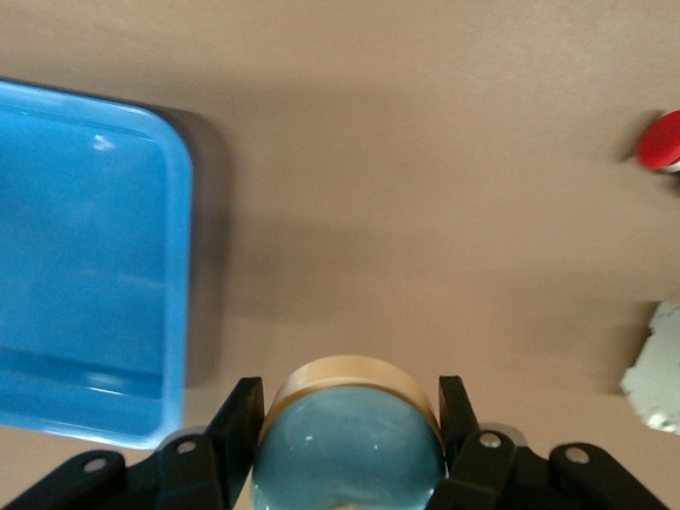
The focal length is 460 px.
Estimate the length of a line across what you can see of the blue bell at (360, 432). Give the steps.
Real size ≈ 5.3 cm
Endpoints: (261, 432), (438, 432)
Apparent size = 438 − 261 = 177 px
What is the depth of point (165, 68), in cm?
28.8
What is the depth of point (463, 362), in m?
0.343
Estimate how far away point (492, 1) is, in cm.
26.4
